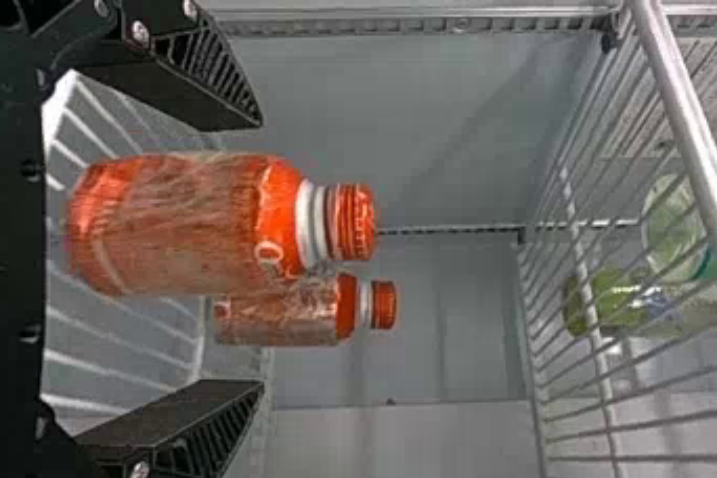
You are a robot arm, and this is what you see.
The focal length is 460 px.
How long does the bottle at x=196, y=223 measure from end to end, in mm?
131 millimeters
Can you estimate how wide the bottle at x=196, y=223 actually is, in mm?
64 millimeters
